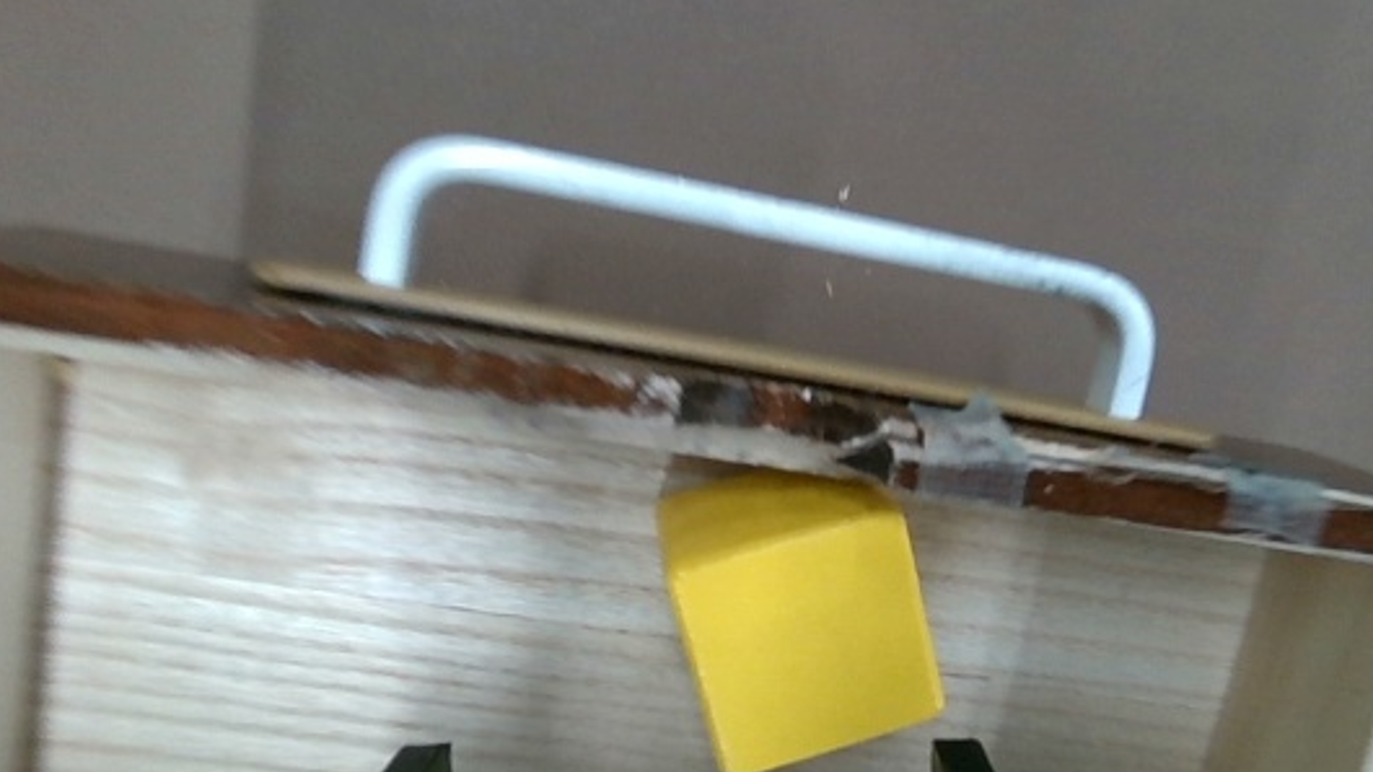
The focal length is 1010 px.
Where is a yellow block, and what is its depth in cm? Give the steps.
Pixel: (791, 568)
Edges: (686, 641), (916, 580)
Apparent size = √((916 - 686)² + (641 - 580)²) = 238 px
Real size ≈ 4.5 cm
Distance = focal length × real size / apparent size = 1010 × 4.5 / 238 = 19.1 cm
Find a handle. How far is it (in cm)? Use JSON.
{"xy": [452, 159], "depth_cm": 18.8}
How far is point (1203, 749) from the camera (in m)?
0.279
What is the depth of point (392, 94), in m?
0.314
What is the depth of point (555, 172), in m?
0.189
